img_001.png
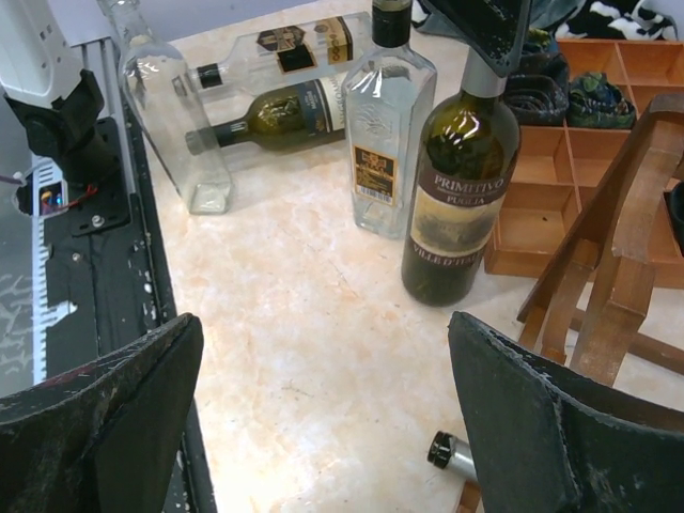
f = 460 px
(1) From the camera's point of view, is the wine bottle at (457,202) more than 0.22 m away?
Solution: yes
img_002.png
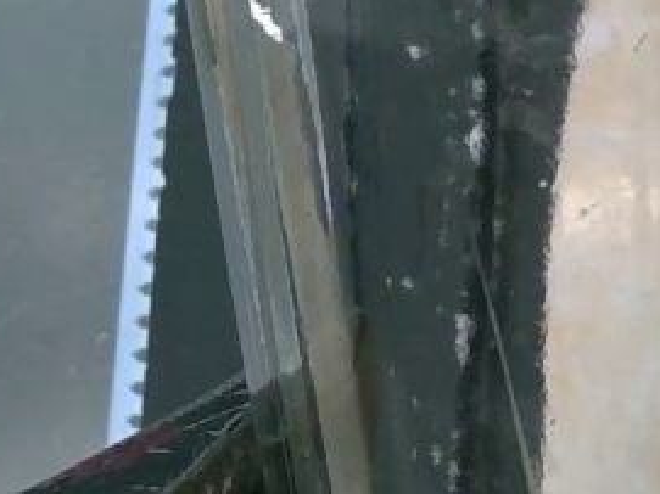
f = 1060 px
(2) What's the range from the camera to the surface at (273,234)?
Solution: 0.369 m
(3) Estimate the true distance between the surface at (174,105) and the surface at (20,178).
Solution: 0.066 m
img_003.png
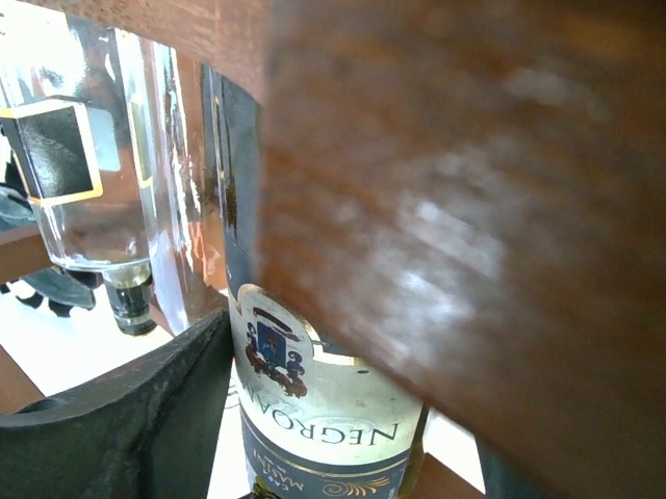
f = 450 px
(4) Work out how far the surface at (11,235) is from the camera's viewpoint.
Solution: 0.307 m
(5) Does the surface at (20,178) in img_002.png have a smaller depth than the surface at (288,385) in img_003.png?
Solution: no
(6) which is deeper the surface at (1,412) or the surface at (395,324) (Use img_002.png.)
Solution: the surface at (1,412)
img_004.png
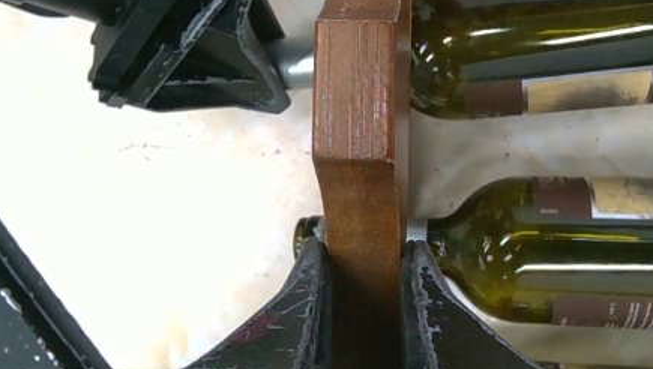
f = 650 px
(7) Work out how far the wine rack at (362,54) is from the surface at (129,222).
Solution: 0.310 m
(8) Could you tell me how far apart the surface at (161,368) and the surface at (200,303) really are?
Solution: 0.045 m
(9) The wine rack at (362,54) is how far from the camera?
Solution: 0.115 m
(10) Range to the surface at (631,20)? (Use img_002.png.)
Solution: 0.319 m
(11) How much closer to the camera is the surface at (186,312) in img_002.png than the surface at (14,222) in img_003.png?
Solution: 0.307 m
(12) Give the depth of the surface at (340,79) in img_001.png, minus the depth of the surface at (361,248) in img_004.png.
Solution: 0.439 m
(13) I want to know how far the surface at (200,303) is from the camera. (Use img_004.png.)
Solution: 0.391 m
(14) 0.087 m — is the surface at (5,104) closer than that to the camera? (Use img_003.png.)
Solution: no
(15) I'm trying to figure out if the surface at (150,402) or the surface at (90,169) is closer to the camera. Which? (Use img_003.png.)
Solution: the surface at (150,402)
